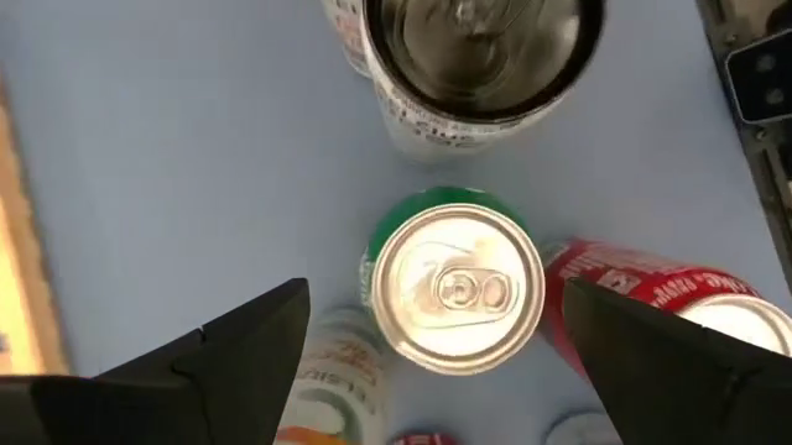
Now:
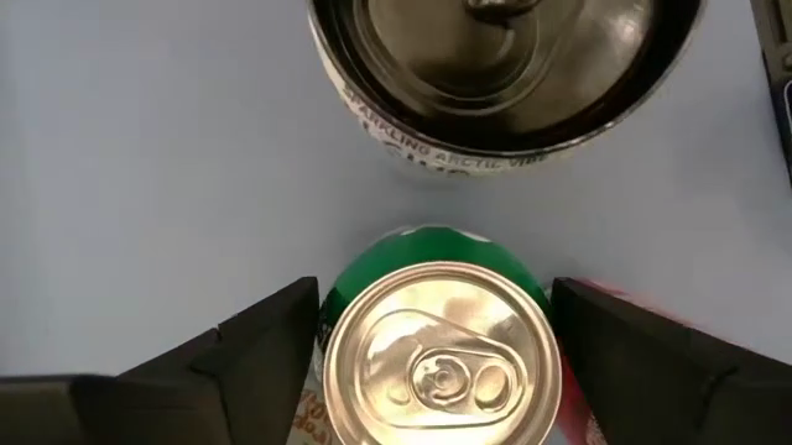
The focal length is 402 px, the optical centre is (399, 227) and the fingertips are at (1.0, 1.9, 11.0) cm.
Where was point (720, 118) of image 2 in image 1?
[675, 88]
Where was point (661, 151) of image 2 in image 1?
[625, 119]
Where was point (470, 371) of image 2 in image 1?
[478, 282]
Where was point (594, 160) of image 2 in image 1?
[568, 128]
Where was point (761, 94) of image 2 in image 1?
[707, 65]
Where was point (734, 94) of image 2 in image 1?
[685, 70]
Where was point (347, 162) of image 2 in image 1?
[362, 155]
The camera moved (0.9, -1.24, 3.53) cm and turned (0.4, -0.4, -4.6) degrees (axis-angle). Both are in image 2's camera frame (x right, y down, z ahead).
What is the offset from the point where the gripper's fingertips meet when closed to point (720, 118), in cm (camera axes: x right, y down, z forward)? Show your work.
Same point in image 1: (675, 88)
Lens distortion: small
With the camera's turn undone = (675, 88) rotated by (-0.4, 0.4, 4.6) degrees = (689, 113)
Parallax in x = 689 - 720 = -31 px
Pixels from centre = 689 - 399 = 290 px
Depth = (focal length × move right - pixels from centre × move ahead) / parallax = (402 × 0.9 - 290 × 3.53) / (-31) = (361.8 - 1023.7) / (-31) = -661.9 / (-31) = 21.4 cm
Right of the camera ≈ 17.4 cm
Down from the camera ≈ -6.0 cm
From the fingertips = (right, down, depth) - fingertips = (17.4, -6.0, 21.4) - (1.0, 1.9, 11.0) = (16.4, -7.9, 10.4) cm
Would the fingertips close on that exact spot? no
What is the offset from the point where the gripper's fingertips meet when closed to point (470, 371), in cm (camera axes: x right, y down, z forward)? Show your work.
Same point in image 1: (478, 282)
Lens distortion: small
With the camera's turn undone = (478, 282) rotated by (-0.4, 0.4, 4.6) degrees = (476, 291)
Parallax in y = 291 - 371 = -80 px
Pixels from centre = 291 - 227 = 64 px
Depth = (focal length × move down - pixels from centre × move ahead) / parallax = (402 × (-1.24) - 64 × 3.53) / (-80) = (-498.48 - 225.92) / (-80) = -724.4 / (-80) = 9.1 cm
Right of the camera = (x - centre x) × depth / focal length = (470 - 399) × 9.1 / 402 = 1.6 cm
Down from the camera = (y - centre y) × depth / focal length = (371 - 227) × 9.1 / 402 = 3.3 cm
From the fingertips = (right, down, depth) - fingertips = (1.6, 3.3, 9.1) - (1.0, 1.9, 11.0) = (0.6, 1.4, -1.9) cm
Would the fingertips close on that exact spot? yes
